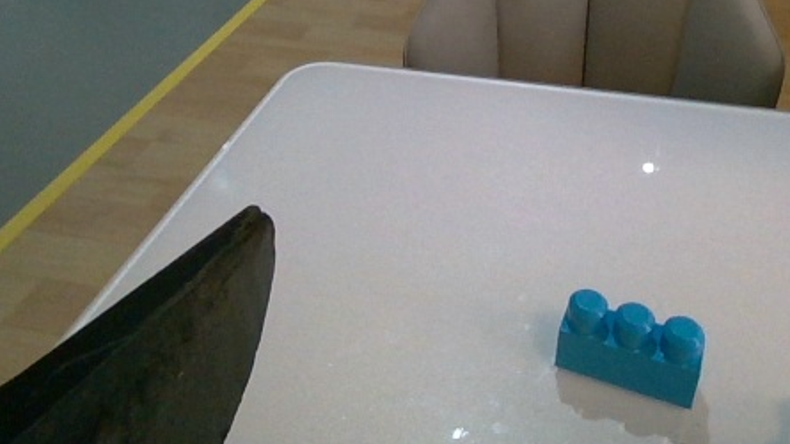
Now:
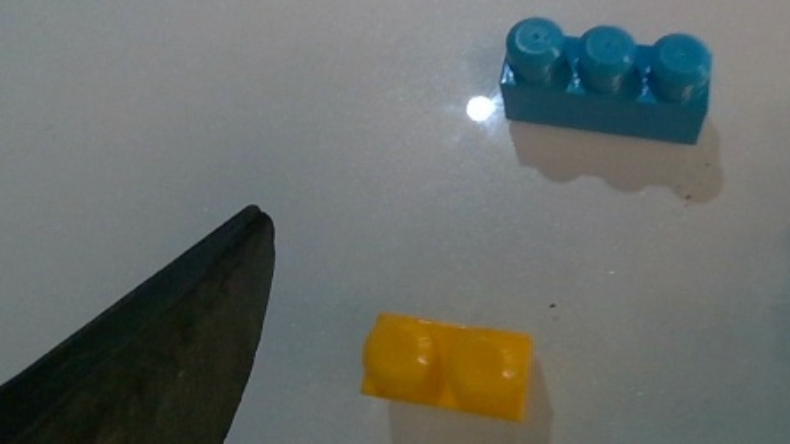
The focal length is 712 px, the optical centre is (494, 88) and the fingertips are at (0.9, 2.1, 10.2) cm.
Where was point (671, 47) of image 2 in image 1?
[678, 322]
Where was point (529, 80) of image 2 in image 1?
[580, 331]
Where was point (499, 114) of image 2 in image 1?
[550, 362]
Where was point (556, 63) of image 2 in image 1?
[599, 322]
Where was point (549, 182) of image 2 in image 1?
[582, 418]
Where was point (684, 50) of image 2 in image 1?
[686, 325]
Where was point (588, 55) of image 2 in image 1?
[623, 318]
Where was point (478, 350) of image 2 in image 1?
out of view
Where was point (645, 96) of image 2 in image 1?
[657, 357]
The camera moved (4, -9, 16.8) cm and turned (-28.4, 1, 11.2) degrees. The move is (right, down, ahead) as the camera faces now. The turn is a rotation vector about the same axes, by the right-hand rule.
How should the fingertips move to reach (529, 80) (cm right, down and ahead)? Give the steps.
Same point in image 1: (580, 331)
Lens distortion: small
Without the rotation = (580, 331) rotated by (28.4, -1, -11.2) degrees = (574, -49)
Shift in y = -49 - 80 = -129 px
Pixels from centre = -49 - 88 = -137 px
Depth = (focal length · move down - pixels from centre · move ahead) / shift = (712 · (-9) - (-137) · 16.8) / (-129) = (-6408 - (-2301.6)) / (-129) = -4106.4 / (-129) = 31.8 cm
Right of the camera = (x - centre x) · depth / focal length = (529 - 494) · 31.8 / 712 = 1.6 cm
Down from the camera = (y - centre y) · depth / focal length = (80 - 88) · 31.8 / 712 = -0.4 cm
Offset = (right, down, depth) - fingertips = (1.6, -0.4, 31.8) - (0.9, 2.1, 10.2) = (0.7, -2.5, 21.6) cm
Between the fingers? no
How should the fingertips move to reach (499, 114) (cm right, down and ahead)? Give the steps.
Same point in image 1: (550, 362)
Lens distortion: small
Without the rotation = (550, 362) rotated by (28.4, -1, -11.2) degrees = (550, -16)
Shift in y = -16 - 114 = -130 px
Pixels from centre = -16 - 88 = -104 px
Depth = (focal length · move down - pixels from centre · move ahead) / shift = (712 · (-9) - (-104) · 16.8) / (-130) = (-6408 - (-1747.2)) / (-130) = -4660.8 / (-130) = 35.9 cm
Right of the camera = (x - centre x) · depth / focal length = (499 - 494) · 35.9 / 712 = 0.3 cm
Down from the camera = (y - centre y) · depth / focal length = (114 - 88) · 35.9 / 712 = 1.3 cm
Offset = (right, down, depth) - fingertips = (0.3, 1.3, 35.9) - (0.9, 2.1, 10.2) = (-0.6, -0.8, 25.7) cm
Between the fingers? no
